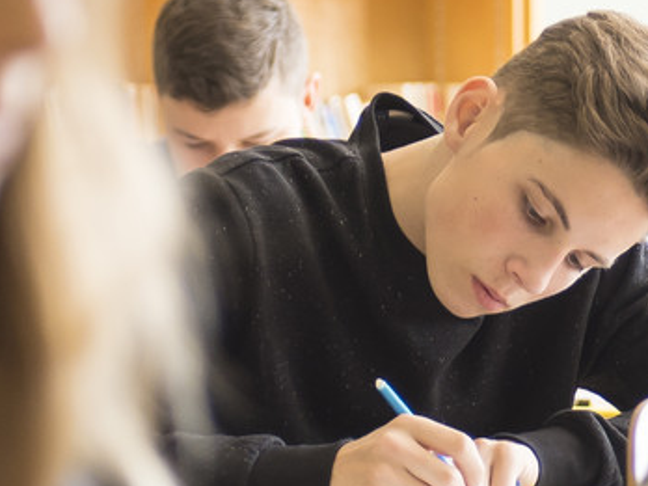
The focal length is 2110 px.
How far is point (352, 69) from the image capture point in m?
4.54

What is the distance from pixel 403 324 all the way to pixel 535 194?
0.20 meters

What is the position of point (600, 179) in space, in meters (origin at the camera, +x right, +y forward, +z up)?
(0.23, 1.76, 0.05)

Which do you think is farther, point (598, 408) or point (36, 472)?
point (598, 408)

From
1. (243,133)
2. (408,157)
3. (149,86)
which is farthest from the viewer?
(149,86)

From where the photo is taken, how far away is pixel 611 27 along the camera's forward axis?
1.83 m

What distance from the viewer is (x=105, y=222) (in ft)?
2.20

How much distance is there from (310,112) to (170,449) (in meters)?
1.49

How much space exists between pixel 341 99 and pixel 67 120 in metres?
3.82

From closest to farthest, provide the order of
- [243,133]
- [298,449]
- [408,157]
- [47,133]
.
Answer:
[47,133] < [298,449] < [408,157] < [243,133]

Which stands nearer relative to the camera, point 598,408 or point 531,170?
point 531,170

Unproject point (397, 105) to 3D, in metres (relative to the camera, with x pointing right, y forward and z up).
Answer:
(0.08, 2.17, 0.14)

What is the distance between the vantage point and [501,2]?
169 inches

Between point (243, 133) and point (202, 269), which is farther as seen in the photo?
point (243, 133)

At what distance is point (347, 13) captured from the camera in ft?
14.8

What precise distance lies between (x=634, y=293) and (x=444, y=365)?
213 mm

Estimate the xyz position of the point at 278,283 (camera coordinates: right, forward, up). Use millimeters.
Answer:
(-38, 1878, -36)

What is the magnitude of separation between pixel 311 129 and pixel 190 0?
32 centimetres

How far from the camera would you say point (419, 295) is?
1901 millimetres

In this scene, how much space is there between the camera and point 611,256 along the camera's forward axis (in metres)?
1.81

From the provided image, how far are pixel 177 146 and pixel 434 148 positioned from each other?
916 millimetres

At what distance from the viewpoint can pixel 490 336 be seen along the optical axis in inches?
78.2

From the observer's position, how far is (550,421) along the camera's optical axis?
1.87 meters
